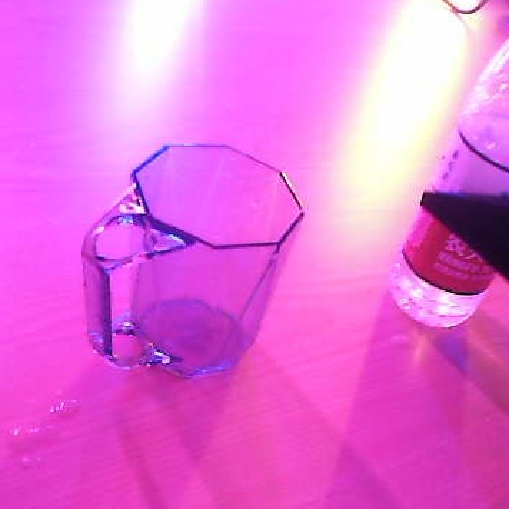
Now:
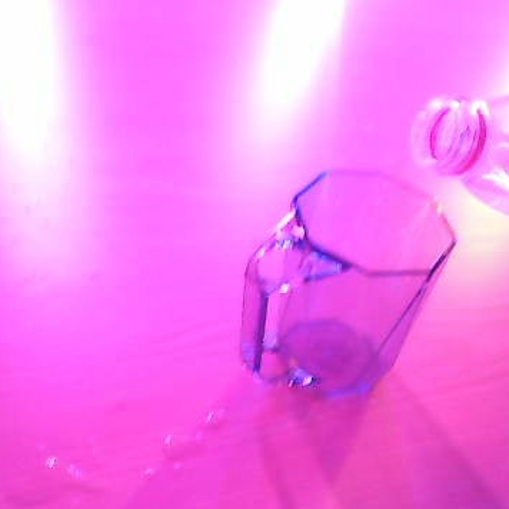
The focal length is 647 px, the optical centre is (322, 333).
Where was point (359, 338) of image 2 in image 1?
[214, 312]
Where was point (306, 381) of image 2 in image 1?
[164, 360]
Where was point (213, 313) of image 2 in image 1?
[64, 298]
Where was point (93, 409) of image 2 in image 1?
out of view
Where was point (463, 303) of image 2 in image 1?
[327, 275]
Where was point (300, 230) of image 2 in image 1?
[140, 205]
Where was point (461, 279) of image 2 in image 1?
[323, 251]
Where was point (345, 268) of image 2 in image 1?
[190, 242]
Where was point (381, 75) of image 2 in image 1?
[238, 50]
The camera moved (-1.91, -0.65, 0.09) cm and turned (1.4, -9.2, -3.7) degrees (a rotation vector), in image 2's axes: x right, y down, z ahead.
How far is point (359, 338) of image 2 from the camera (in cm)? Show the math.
In image 1: (214, 312)
Lens distortion: small
Corrected for the turn = (214, 312) rotated by (-1.4, 9.2, 3.7) degrees = (320, 325)
Shift in x = 320 − 359 = -39 px
Pixels from centre = 320 − 322 = -2 px
Depth = (focal length × move right − pixels from centre × move ahead) ÷ shift = (647 × (-1.91) − (-2) × 0.09) ÷ (-39) = (-1235.77 − (-0.18)) ÷ (-39) = -1235.59 ÷ (-39) = 31.7 cm
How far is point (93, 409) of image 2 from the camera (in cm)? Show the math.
In image 1: out of view, so can't triangulate
Estimated depth ≈ 32.7 cm
